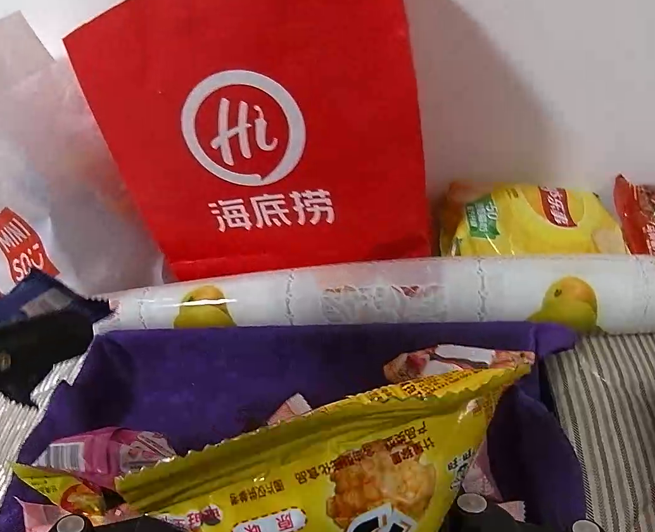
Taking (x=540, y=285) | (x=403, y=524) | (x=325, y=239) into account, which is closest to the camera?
(x=403, y=524)

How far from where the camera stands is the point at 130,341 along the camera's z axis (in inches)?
11.09

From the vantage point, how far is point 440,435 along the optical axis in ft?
0.20

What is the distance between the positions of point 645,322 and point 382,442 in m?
0.26

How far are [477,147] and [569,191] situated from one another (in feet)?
0.31

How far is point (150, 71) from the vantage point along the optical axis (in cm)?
21.8

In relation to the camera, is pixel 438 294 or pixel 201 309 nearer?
pixel 438 294

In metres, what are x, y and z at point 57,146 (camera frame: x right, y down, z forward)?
(-0.227, -0.112, 0.265)

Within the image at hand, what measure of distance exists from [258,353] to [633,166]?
40.2cm

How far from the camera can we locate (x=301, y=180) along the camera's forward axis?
0.26 metres

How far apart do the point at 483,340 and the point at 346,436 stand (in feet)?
0.59

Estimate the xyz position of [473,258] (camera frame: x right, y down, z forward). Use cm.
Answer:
(9.4, -0.7, 24.1)

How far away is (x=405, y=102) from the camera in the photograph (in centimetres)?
21.7

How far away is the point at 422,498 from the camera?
0.191 feet

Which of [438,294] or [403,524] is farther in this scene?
[438,294]

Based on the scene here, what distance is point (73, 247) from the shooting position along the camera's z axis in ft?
0.98

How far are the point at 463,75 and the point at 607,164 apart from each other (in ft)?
0.57

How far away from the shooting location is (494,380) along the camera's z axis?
67mm

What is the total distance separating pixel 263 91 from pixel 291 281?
4.90 inches

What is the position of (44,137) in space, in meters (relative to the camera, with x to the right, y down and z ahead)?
(-0.235, -0.119, 0.253)

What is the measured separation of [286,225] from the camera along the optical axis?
0.29 meters

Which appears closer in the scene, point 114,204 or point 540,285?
point 540,285

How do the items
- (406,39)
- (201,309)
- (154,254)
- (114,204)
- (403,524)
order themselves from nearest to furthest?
(403,524) < (406,39) < (201,309) < (114,204) < (154,254)
